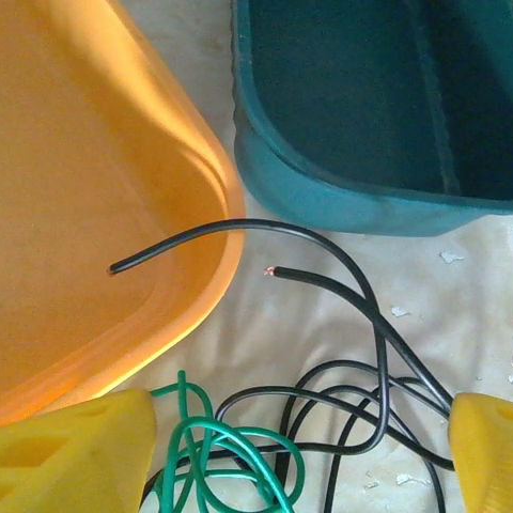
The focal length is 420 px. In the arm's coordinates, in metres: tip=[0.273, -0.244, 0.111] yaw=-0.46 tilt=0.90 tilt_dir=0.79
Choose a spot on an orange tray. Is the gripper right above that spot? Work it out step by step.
Orange tray: at (93, 160)
Spot straight below the gripper: (218, 420)
Offset right in the picture ~ -0.067 m
Offset up in the picture ~ 0.110 m
Picture right, in the arm's axes = (cos(yaw), sin(yaw)) = (cos(-0.46), sin(-0.46)) = (0.896, -0.444)
Picture up, in the arm's axes = (-sin(yaw), cos(yaw)) = (0.444, 0.896)
Move = offset right * picture right + offset up * picture up = -0.067 * (0.896, -0.444) + 0.110 * (0.444, 0.896) = (-0.011, 0.128) m
New position = tip + move = (0.273, -0.244) + (-0.011, 0.128) = (0.262, -0.116) m
Distance to move = sqrt((-0.011)**2 + 0.128**2) = 0.128 m
Lined up (within 0.02 m)? 0.128 >= 0.02, so no
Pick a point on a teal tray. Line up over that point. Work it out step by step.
Teal tray: at (392, 117)
Spot straight below the gripper: (218, 420)
Offset right in the picture ~ 0.095 m
Offset up in the picture ~ 0.181 m
Picture right, in the arm's axes = (cos(yaw), sin(yaw)) = (cos(-0.46), sin(-0.46)) = (0.896, -0.444)
Picture up, in the arm's axes = (-sin(yaw), cos(yaw)) = (0.444, 0.896)
Move = offset right * picture right + offset up * picture up = 0.095 * (0.896, -0.444) + 0.181 * (0.444, 0.896) = (0.165, 0.120) m
New position = tip + move = (0.273, -0.244) + (0.165, 0.120) = (0.438, -0.124) m
Distance to move = sqrt(0.165**2 + 0.120**2) = 0.204 m
Lined up to begin with (within 0.02 m)? 0.204 >= 0.02, so no
